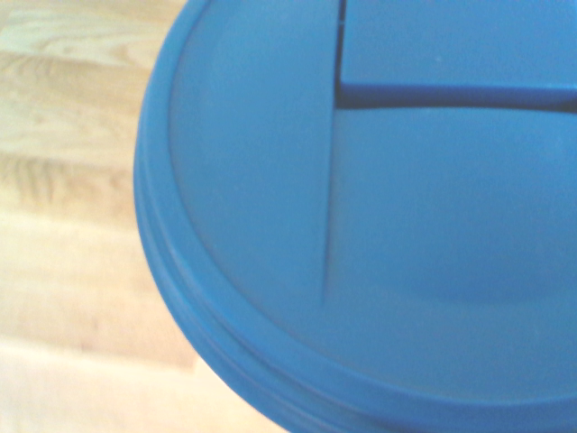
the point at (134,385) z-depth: 39.5 cm
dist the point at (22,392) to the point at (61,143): 20.0 cm
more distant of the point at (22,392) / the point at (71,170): The point at (71,170)
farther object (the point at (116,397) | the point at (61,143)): The point at (61,143)
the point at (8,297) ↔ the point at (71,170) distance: 11.1 cm
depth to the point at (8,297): 41.4 cm
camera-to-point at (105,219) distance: 44.1 cm
